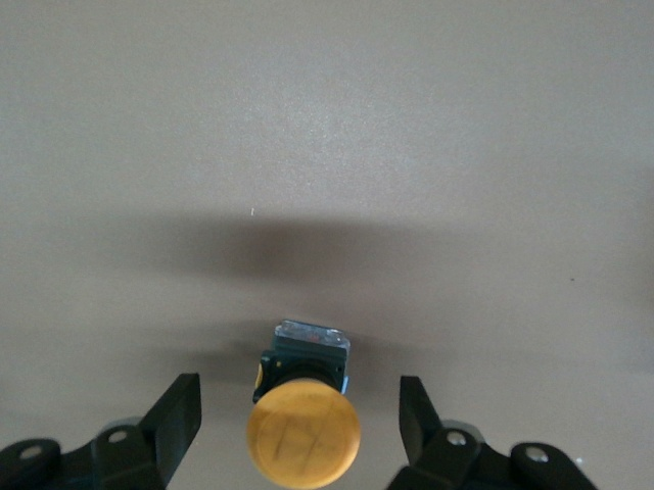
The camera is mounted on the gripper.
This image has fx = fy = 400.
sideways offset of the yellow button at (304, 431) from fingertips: Right: 0.2 cm
